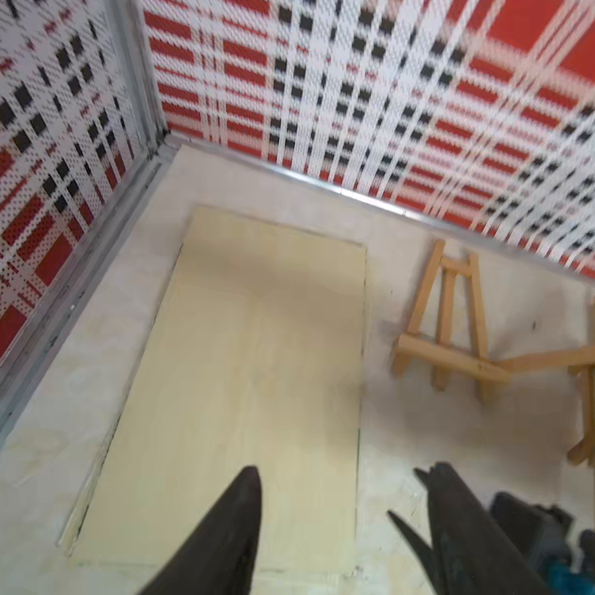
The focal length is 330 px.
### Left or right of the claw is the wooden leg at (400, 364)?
Right.

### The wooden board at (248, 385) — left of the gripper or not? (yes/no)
Yes.

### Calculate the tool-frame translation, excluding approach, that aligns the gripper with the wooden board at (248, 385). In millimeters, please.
Left 130 mm, then down 221 mm.

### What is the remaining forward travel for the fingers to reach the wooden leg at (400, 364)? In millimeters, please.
361 mm.

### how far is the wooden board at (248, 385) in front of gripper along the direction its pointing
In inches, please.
11.5 in.

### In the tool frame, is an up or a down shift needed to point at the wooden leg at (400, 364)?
Down.

